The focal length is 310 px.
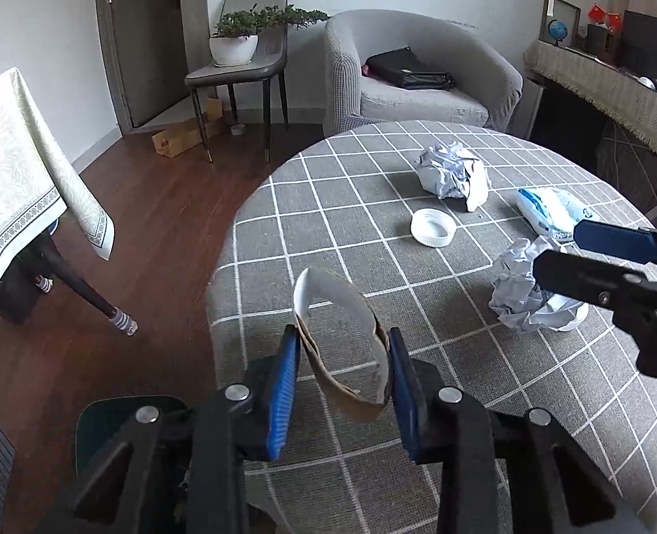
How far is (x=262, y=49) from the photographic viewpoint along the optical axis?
1172 mm

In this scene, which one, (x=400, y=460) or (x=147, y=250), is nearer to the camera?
(x=400, y=460)

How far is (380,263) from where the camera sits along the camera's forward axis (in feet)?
0.622

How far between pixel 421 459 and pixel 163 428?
65 millimetres

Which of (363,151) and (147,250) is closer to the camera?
(363,151)

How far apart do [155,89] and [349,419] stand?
8.828 feet

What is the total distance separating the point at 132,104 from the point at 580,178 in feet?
8.330

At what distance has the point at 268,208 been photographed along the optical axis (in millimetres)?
225

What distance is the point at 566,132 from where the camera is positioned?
1.101 metres

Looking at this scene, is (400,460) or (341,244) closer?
(400,460)

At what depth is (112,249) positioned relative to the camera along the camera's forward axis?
95.4 cm

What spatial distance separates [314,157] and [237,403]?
9.82 inches

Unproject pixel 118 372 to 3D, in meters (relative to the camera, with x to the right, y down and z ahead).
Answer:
(-0.556, 0.282, 0.644)

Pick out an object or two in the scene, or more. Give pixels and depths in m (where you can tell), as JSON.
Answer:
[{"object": "dark bin", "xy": [112, 432]}, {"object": "torn brown cardboard ring", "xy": [339, 326]}, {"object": "round checked table", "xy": [466, 372], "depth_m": 0.139}]

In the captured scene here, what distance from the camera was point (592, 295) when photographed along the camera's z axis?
0.085 m

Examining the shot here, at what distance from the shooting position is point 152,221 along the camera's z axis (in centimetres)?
105.3

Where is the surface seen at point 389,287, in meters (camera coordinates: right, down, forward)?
(0.035, 0.012, 0.177)

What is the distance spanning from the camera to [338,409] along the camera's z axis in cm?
12.8
